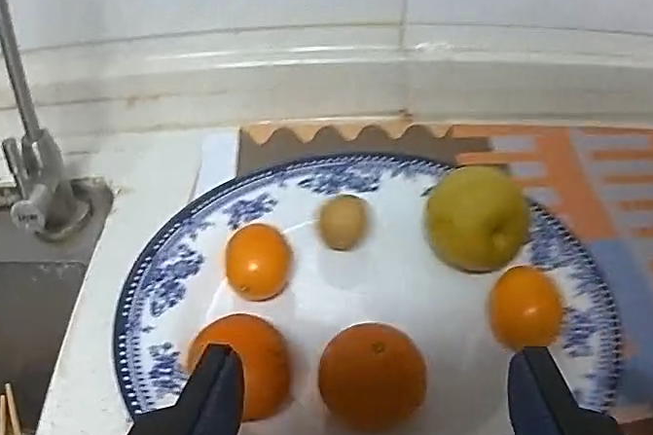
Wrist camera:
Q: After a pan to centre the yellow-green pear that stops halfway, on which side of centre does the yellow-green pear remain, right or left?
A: right
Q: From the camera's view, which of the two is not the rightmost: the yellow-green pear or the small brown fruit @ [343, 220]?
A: the small brown fruit
